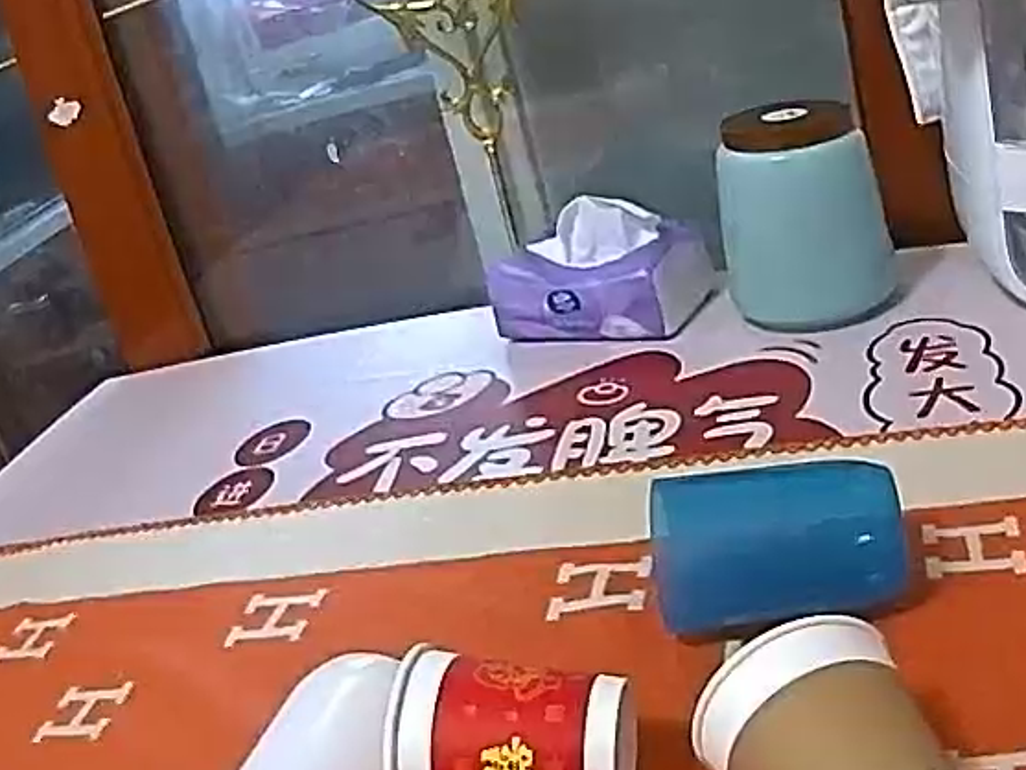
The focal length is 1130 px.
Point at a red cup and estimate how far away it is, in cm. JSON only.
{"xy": [500, 746], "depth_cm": 37.4}
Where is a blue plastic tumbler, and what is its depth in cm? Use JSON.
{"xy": [805, 538], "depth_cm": 44.9}
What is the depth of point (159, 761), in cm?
48.9
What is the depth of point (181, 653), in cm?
56.2
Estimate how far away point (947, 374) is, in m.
0.633
